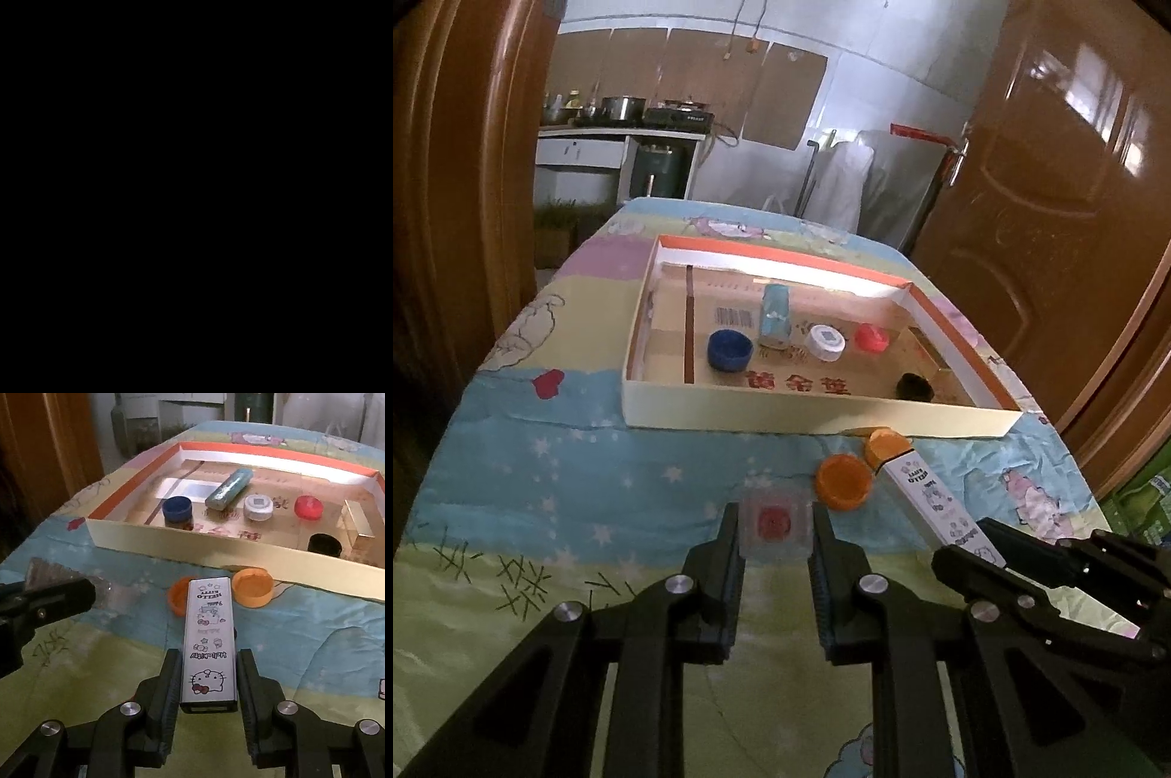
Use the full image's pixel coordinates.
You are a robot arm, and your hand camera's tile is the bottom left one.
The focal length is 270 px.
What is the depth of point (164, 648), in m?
0.168
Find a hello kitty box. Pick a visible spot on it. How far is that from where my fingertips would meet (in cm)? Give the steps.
Where the fingertips would meet: at (213, 661), depth ≈ 12.9 cm
Hello kitty box: at (210, 642), depth ≈ 12.6 cm
Forward = object depth - fingertip depth = 12.6 - 12.9 = -0.3 cm
Right of the fingertips ≈ -0.2 cm
Down from the fingertips ≈ -1.0 cm
Total distance = √(forward² + right² + down²) = √((-0.3)² + (-0.2)² + (-1.0)²) = 1.1 cm
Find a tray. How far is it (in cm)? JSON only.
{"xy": [260, 553], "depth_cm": 18.9}
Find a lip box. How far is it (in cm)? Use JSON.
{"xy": [47, 572], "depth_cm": 13.7}
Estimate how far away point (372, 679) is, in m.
0.142
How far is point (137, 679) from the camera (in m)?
0.152
